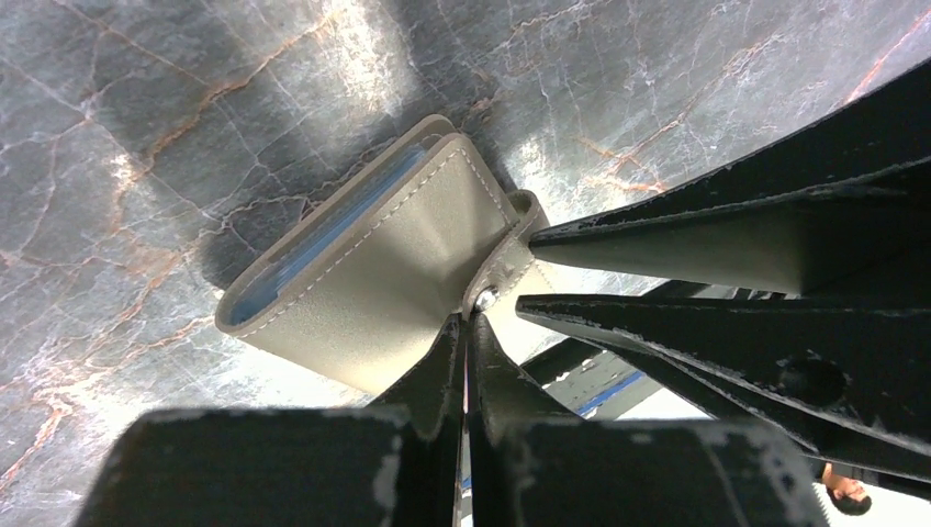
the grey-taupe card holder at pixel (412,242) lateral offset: left 14 millimetres
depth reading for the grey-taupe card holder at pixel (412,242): 122 millimetres
